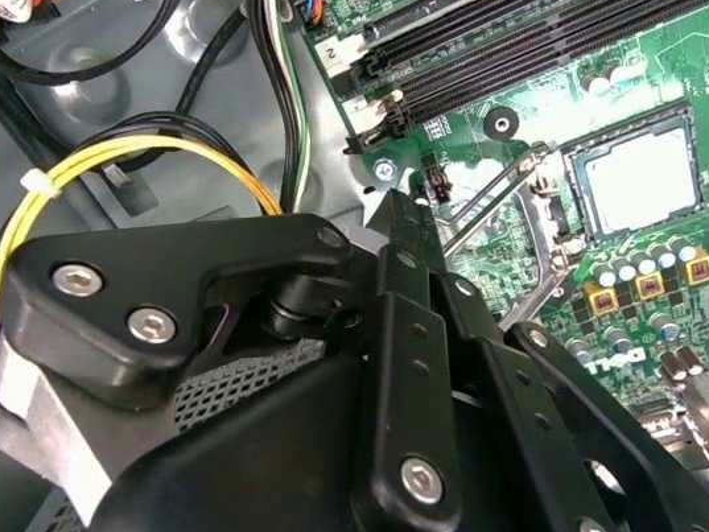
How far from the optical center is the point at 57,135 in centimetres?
20.2

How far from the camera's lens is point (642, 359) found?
8.96 inches

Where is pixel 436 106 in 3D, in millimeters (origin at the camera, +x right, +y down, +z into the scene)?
(28, -54, 174)

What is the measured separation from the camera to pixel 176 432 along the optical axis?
73mm

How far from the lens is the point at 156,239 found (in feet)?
0.291

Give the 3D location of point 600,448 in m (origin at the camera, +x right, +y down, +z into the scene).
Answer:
(0.047, 0.035, 0.099)

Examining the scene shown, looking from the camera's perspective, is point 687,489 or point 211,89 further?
point 211,89

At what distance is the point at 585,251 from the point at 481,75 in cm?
8.2

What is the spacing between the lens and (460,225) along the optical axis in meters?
0.199

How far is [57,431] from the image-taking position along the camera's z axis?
0.071m

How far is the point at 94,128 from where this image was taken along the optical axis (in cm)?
20.0

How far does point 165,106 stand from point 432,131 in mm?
99

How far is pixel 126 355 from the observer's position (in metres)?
0.067

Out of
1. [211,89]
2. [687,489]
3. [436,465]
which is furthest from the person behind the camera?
[211,89]

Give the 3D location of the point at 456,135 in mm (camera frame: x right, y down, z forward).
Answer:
(36, -46, 182)

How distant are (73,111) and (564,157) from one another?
182mm

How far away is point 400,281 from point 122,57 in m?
0.082

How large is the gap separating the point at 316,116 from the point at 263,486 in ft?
0.496

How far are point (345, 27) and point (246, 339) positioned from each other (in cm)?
11.0

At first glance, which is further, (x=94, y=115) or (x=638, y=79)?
(x=94, y=115)

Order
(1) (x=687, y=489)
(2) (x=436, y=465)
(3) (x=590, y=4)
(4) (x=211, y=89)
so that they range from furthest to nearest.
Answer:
1. (4) (x=211, y=89)
2. (3) (x=590, y=4)
3. (1) (x=687, y=489)
4. (2) (x=436, y=465)

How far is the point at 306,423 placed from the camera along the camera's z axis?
7.2 cm

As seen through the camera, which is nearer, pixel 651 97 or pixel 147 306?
pixel 147 306
